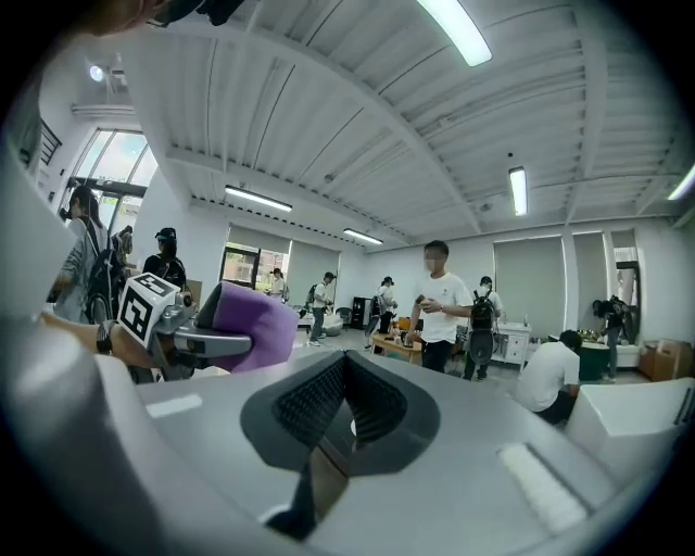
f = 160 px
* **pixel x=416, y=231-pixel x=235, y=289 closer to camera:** pixel x=235, y=289
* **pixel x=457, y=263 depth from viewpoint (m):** 3.60
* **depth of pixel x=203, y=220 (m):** 3.30
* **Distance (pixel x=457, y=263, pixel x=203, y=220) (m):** 6.45
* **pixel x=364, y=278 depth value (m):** 5.92
